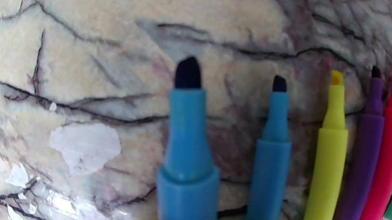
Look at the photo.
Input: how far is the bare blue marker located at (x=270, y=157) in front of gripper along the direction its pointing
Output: Estimated 5 mm.
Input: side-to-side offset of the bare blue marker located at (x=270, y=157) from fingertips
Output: 29 mm right.
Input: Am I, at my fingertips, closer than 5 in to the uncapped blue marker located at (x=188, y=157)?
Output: yes
